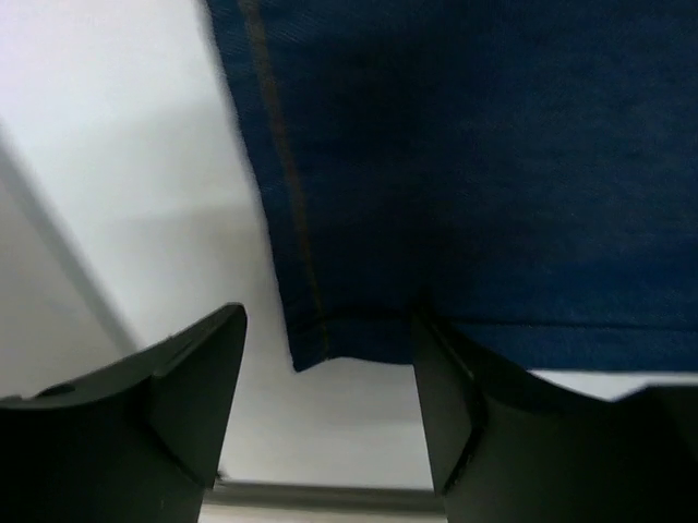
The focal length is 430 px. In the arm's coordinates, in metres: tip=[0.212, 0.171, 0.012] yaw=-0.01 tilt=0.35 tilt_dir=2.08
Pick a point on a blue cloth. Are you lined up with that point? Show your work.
Blue cloth: at (485, 157)
Spot straight below the gripper: (327, 307)
Gap right in the image ≈ 0.043 m
Gap up in the image ≈ 0.058 m
Image right, in the arm's axes = (cos(yaw), sin(yaw)) = (cos(-0.01), sin(-0.01)) = (1.000, -0.010)
Image up, in the arm's axes = (-sin(yaw), cos(yaw)) = (0.010, 1.000)
Move = gap right × image right + gap up × image up = 0.043 × (1.000, -0.010) + 0.058 × (0.010, 1.000) = (0.044, 0.058) m
Goal = tip + move = (0.212, 0.171) + (0.044, 0.058) = (0.256, 0.229) m
Distance to move = √(0.044² + 0.058²) = 0.073 m
Lined up (within 0.02 m)? 0.073 ≥ 0.02, so no
